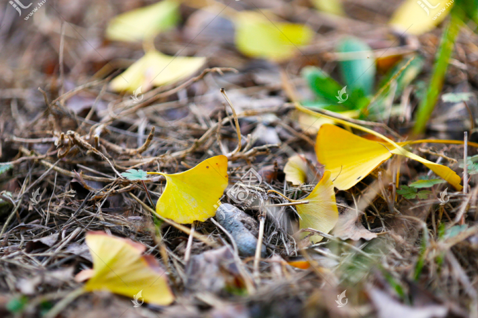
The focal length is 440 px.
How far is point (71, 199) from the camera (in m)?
0.20
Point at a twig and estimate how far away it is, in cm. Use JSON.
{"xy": [175, 224], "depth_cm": 18.4}
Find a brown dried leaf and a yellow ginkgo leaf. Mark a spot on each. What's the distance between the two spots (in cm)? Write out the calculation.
Brown dried leaf: pixel (351, 227), depth ≈ 18.4 cm
Yellow ginkgo leaf: pixel (364, 156), depth ≈ 19.2 cm
Offset across the image ≈ 3.2 cm
Depth offset = 19.2 − 18.4 = 0.8 cm
Distance = √(offset across the image² + depth offset²) = √(3.2² + 0.8²) = 3.3 cm
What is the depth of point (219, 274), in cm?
16.3
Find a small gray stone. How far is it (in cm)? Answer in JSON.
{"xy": [238, 230], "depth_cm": 18.4}
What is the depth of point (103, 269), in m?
0.16
